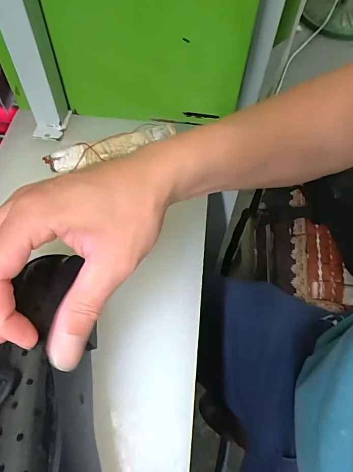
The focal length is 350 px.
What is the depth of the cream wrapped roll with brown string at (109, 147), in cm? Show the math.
Edges: (48, 164), (174, 127)
True span ≈ 14.7 cm
Apparent span = sqrt((174 - 48)^2 + (164 - 127)^2) = 131 px
Depth = focal length * true span / apparent span = 350 * 14.7 / 131 = 39.3 cm
